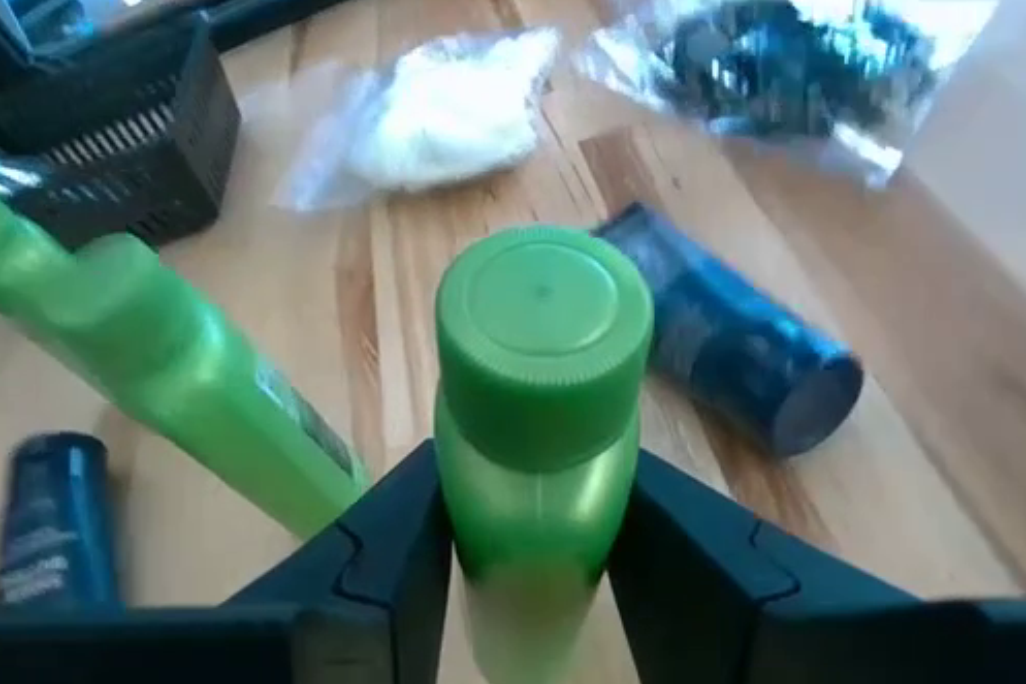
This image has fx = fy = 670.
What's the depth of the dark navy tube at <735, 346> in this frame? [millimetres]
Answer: It's about 155 millimetres away.
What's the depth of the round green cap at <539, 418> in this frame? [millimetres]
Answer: It's about 63 millimetres away.
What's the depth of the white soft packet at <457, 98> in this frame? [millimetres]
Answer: It's about 258 millimetres away.
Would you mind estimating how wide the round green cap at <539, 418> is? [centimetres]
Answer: Something like 2.0 centimetres.
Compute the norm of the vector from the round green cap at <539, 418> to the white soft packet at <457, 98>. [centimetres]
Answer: ~22.0 centimetres
